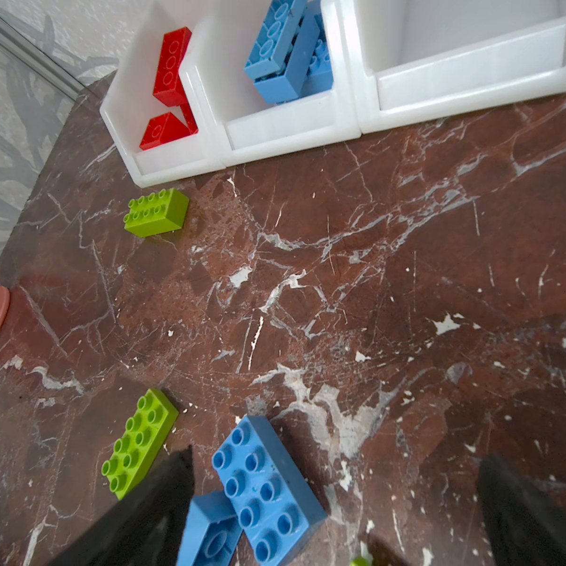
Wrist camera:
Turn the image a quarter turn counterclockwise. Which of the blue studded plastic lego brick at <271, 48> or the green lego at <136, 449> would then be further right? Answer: the green lego
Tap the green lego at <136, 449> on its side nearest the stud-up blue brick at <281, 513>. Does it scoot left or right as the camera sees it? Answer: left
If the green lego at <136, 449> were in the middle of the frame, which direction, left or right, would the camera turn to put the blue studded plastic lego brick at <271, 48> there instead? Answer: right
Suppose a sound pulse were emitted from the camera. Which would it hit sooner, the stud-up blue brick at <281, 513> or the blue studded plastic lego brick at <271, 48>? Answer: the stud-up blue brick
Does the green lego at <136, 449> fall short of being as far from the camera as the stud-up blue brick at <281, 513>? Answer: no
